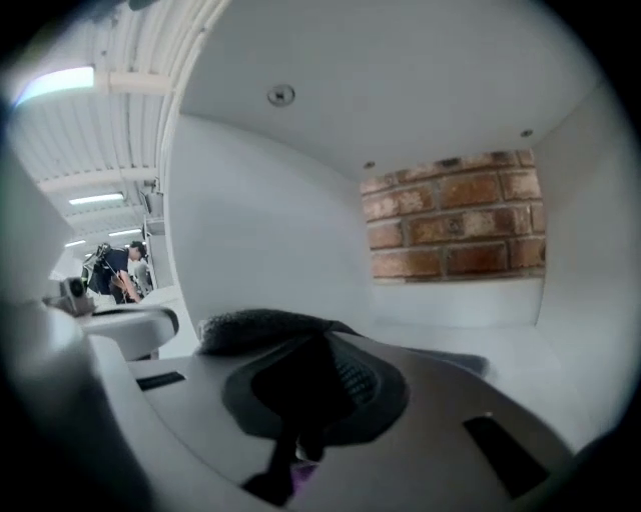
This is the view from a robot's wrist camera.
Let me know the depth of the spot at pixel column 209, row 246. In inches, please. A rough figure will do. 3
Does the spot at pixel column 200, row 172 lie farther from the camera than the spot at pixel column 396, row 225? nope
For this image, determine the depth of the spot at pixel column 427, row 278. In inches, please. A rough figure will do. 10
